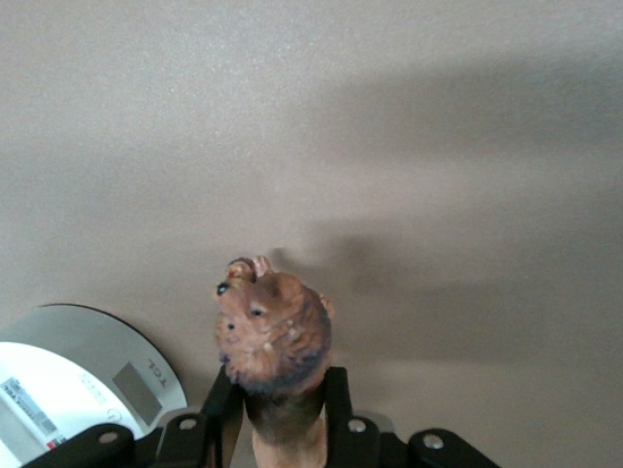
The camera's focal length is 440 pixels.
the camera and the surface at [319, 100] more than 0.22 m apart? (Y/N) N.
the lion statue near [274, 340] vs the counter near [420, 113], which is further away The counter.
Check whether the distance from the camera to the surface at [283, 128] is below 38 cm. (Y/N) Y.
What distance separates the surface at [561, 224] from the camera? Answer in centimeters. ~16.9 cm.
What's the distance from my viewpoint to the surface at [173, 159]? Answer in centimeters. ~18.8 cm.
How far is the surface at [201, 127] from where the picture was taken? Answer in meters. ~0.182 m.
